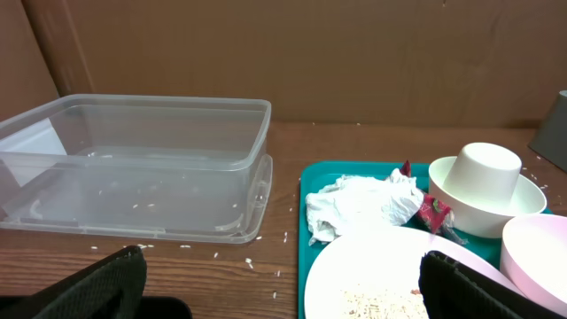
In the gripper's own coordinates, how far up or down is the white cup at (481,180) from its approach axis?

The gripper should go 83 mm down.

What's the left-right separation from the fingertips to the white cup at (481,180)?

Best guess: 213 mm to the right.

